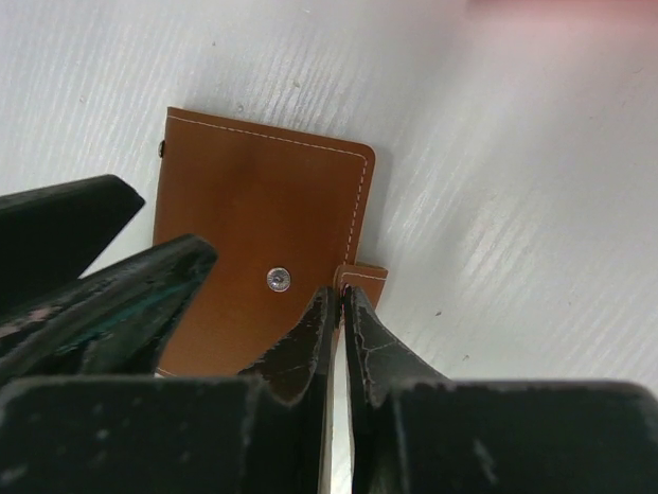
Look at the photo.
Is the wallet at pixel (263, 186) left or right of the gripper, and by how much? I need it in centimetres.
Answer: About 2.8 centimetres to the left.
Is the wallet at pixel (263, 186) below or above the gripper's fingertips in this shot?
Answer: In the shot, the wallet at pixel (263, 186) is above the gripper's fingertips.
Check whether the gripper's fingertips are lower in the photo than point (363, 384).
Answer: No.
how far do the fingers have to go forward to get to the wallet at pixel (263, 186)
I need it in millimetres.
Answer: Looks like 41 millimetres.
